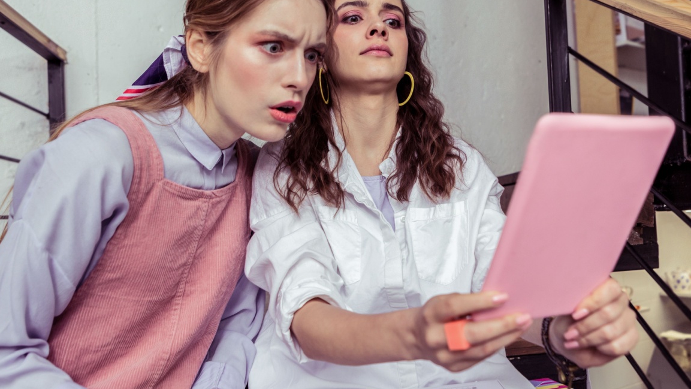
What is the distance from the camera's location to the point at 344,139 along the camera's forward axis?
133 cm

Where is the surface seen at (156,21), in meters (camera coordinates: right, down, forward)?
(-0.65, -0.59, 2.10)

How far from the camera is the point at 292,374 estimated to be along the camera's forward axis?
1142 mm

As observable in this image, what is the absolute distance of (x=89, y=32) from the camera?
2.04m

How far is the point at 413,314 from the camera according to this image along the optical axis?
2.43 feet

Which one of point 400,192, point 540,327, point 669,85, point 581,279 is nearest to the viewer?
point 581,279

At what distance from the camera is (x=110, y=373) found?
3.48 ft

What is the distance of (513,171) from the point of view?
9.09ft

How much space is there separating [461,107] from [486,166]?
1.27 metres

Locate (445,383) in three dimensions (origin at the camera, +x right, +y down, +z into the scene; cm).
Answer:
(19, 36, 112)

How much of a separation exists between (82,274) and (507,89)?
86.9 inches

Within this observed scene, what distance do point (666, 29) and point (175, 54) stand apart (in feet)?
3.07

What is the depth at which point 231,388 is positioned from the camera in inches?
46.7

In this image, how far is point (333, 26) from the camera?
133 centimetres

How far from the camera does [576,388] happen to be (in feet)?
4.50

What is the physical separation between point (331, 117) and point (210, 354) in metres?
0.58

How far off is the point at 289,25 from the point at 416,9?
147 cm

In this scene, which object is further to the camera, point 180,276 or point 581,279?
point 180,276

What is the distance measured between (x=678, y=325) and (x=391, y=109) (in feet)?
11.3

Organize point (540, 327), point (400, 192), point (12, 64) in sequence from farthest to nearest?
point (12, 64) > point (400, 192) > point (540, 327)

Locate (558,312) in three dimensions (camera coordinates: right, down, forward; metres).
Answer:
(0.26, 0.15, 0.71)

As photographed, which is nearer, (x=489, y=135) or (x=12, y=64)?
(x=12, y=64)
